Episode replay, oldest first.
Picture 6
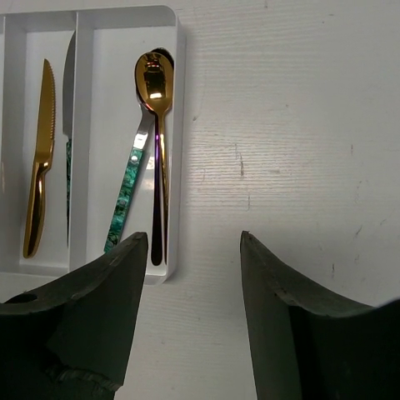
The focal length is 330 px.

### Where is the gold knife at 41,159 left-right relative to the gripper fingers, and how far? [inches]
left: 6.9

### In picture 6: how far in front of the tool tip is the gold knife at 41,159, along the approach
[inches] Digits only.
7.0

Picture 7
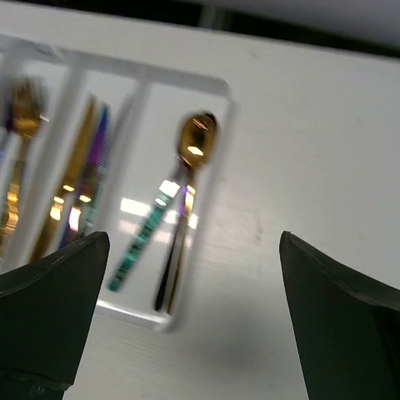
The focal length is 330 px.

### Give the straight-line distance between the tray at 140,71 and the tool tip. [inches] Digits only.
11.2

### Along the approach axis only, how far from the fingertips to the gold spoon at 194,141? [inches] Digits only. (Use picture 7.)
7.3

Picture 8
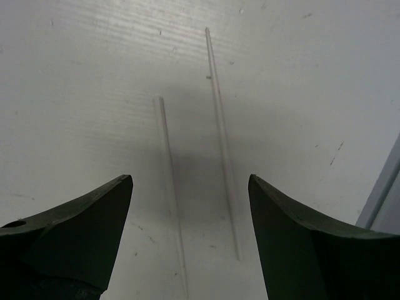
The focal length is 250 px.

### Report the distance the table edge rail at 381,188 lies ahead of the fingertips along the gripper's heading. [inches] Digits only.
2.3

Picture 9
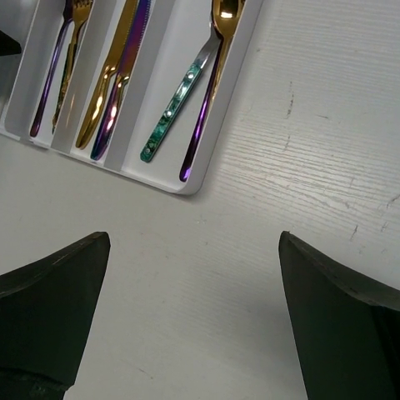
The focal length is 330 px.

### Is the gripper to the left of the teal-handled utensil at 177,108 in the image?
no

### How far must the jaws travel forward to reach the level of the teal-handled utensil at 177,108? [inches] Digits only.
8.5

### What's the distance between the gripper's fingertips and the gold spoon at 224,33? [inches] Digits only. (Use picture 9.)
10.4

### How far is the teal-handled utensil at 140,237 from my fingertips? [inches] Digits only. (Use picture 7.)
8.0

